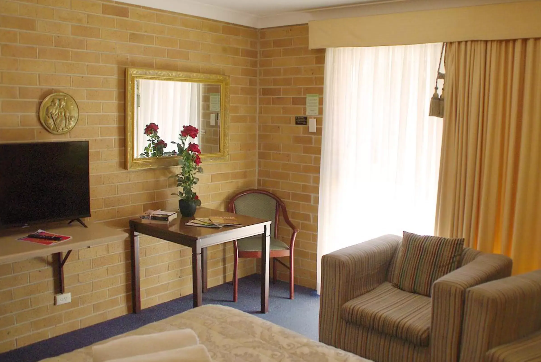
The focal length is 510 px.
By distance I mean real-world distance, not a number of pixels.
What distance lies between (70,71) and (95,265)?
1.41m

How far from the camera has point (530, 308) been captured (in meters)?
2.66

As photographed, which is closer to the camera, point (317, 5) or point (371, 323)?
point (371, 323)

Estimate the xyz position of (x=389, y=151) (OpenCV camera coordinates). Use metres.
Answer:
(0.97, -0.24, 4.09)

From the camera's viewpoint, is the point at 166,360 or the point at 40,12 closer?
the point at 166,360

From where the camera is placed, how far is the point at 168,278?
4.40m

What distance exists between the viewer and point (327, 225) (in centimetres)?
454

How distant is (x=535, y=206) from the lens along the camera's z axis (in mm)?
3354

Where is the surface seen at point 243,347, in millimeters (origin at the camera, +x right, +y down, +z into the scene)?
(-111, 706, 2166)

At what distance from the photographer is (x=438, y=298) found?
2731 millimetres

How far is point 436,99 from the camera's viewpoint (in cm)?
366

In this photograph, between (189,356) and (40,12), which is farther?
(40,12)

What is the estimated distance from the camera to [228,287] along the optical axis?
478 centimetres

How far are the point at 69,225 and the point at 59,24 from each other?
1.36 m

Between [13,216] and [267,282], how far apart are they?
1.90 metres

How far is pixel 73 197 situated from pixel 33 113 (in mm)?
601

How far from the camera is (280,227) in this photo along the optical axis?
492 cm

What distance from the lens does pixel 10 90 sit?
10.9ft

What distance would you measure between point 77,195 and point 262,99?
2.12m

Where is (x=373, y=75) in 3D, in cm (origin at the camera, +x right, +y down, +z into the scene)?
(84, -87, 414)

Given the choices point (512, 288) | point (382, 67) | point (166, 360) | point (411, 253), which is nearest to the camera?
point (166, 360)

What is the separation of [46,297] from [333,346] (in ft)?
6.79

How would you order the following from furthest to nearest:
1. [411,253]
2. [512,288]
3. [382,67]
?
[382,67] → [411,253] → [512,288]
